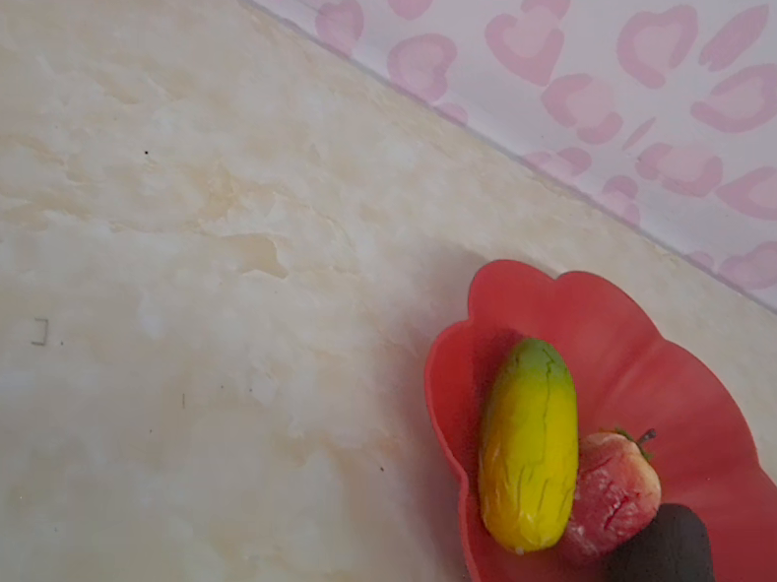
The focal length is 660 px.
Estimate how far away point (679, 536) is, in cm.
34.5
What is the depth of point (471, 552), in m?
0.278
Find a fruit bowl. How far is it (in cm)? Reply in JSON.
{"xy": [642, 381], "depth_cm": 43.3}
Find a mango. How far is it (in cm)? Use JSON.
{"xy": [531, 419], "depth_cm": 33.9}
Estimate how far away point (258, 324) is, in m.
0.358
